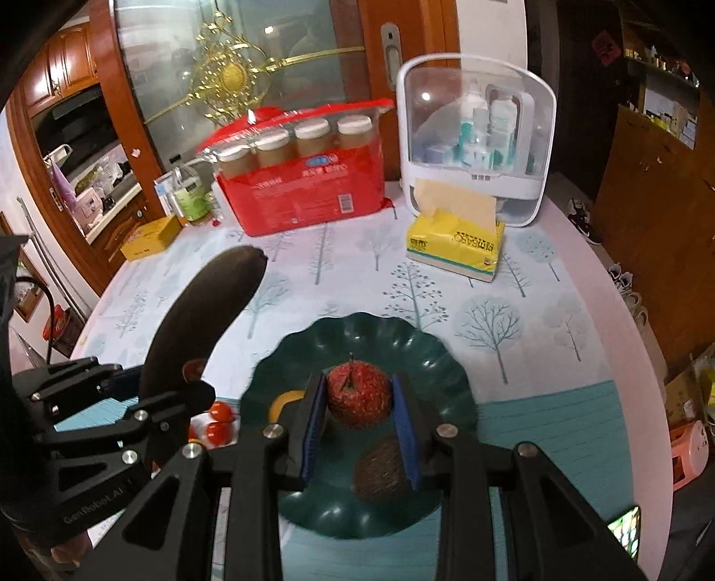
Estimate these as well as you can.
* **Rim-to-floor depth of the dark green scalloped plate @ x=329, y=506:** 2 cm
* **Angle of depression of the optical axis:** 47°
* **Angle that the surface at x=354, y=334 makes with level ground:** 31°
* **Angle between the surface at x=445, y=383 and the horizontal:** 27°
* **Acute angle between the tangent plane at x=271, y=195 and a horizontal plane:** 83°
